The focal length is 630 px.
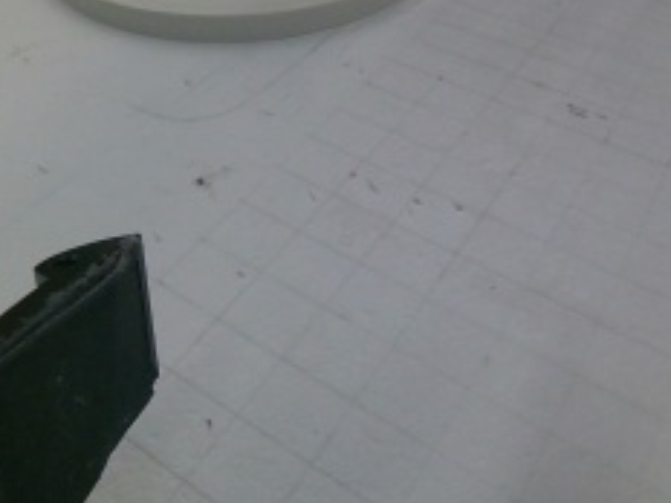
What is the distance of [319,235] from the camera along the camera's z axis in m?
0.207

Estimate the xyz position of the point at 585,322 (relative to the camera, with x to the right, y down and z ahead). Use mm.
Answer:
(75, 21, 182)

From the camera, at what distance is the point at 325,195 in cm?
21.8

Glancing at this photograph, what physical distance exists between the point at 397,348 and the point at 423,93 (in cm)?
11.9

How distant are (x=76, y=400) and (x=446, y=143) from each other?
18.2 cm

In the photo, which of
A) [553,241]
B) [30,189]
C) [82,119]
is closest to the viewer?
[553,241]

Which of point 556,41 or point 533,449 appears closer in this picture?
point 533,449

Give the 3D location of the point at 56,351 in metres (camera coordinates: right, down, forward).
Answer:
(-0.031, 0.011, 0.074)

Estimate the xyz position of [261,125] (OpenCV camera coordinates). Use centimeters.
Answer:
(-2.8, -4.8, 24.2)

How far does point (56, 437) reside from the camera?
7.4 centimetres

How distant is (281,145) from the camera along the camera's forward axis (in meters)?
0.235

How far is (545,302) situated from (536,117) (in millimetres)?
89

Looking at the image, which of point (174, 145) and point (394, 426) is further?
point (174, 145)

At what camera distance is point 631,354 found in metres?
0.175

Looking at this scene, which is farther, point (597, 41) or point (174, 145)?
point (597, 41)

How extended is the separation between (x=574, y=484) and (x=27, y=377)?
5.22 inches

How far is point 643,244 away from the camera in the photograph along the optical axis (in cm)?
20.0

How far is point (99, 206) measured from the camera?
218 millimetres

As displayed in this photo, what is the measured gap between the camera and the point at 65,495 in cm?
7.6

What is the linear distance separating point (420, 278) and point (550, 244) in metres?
0.046

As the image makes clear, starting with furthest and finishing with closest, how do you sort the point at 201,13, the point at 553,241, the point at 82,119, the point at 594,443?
the point at 201,13, the point at 82,119, the point at 553,241, the point at 594,443

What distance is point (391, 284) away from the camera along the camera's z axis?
0.193 m
